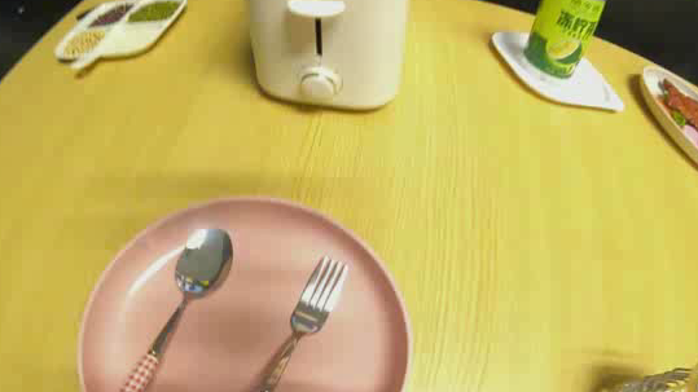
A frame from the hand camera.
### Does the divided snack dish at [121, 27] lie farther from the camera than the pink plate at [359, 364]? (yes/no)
Yes

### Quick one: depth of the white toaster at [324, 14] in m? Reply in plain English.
Along the camera's viewing axis, the white toaster at [324, 14] is 0.269 metres out.

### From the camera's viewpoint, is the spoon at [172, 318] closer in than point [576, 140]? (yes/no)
Yes

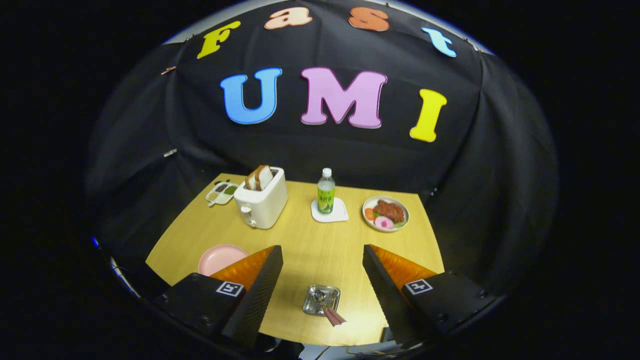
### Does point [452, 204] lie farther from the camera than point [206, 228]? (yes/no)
Yes

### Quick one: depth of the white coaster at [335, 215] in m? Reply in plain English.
Along the camera's viewing axis, the white coaster at [335, 215] is 0.626 metres out.

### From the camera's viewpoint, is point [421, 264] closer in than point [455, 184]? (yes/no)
Yes

